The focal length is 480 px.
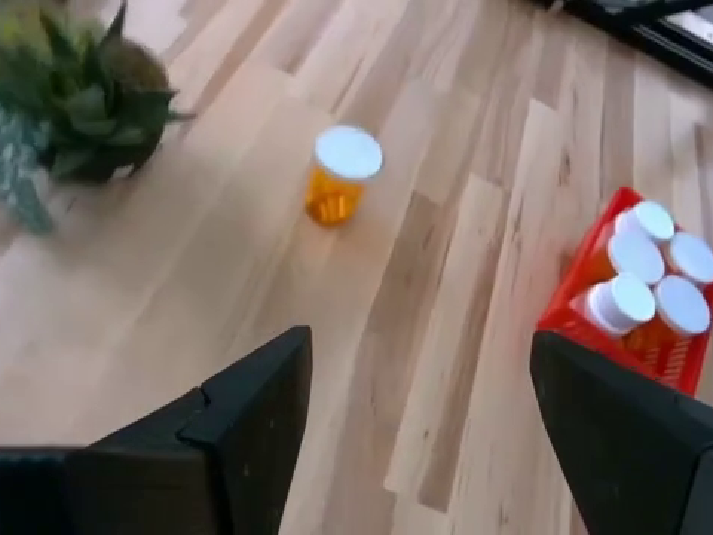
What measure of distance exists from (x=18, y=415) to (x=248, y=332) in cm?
12.7

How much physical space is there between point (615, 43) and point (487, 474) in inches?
23.09

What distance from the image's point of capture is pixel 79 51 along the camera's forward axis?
10.00 inches

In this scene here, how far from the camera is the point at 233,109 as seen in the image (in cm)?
39.6

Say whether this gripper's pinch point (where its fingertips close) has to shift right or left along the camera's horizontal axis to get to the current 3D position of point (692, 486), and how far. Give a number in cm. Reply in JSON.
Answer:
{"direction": "right", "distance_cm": 2.5}

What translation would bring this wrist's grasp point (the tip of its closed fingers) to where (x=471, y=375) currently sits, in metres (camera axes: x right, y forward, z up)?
(0.067, 0.233, -0.058)

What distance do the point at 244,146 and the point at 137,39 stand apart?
0.430 feet

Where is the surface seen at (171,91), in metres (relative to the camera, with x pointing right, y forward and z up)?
(-0.103, 0.276, 0.099)

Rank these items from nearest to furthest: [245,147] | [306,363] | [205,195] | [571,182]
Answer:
[306,363] < [205,195] < [245,147] < [571,182]

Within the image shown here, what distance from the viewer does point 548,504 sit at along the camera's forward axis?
1.024ft

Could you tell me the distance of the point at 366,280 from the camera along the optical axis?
13.99 inches

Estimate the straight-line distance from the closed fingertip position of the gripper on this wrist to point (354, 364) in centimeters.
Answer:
22.0

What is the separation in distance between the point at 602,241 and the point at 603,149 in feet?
0.658

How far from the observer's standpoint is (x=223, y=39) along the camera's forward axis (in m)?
0.428

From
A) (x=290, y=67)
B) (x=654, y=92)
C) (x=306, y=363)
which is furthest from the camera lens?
(x=654, y=92)

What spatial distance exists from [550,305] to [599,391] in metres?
0.314

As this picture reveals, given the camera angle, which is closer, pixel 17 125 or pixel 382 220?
pixel 17 125

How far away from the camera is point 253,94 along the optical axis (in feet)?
1.341

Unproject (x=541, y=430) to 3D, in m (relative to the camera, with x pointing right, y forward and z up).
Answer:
(0.133, 0.336, -0.117)

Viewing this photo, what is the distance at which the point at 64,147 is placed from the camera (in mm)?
266

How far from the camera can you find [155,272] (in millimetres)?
317

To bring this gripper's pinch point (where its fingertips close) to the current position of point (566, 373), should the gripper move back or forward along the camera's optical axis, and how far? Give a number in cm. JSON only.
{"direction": "back", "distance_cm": 2.1}

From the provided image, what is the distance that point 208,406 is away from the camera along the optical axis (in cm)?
6.9

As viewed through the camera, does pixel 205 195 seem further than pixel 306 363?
Yes

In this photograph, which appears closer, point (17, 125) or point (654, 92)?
point (17, 125)

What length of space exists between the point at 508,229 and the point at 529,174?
0.250ft

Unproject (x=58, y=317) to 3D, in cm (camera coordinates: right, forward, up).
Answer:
(-17.4, 29.0, -2.9)
